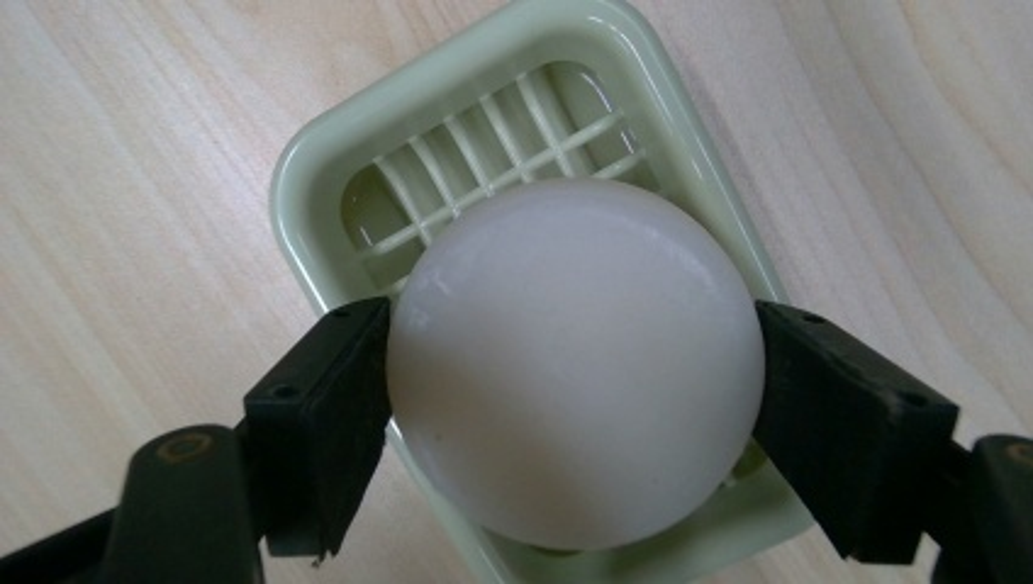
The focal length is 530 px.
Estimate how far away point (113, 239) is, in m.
0.142
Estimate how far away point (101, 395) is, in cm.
14.9
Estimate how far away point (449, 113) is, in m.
0.108
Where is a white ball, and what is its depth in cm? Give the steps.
Location: (576, 346)
Edge pixels: (574, 181), (574, 548)
Apparent span = 548 − 181 = 367 px
Real span ≈ 5.5 cm
Depth = focal length × real span / apparent span = 530 × 5.5 / 367 = 7.9 cm
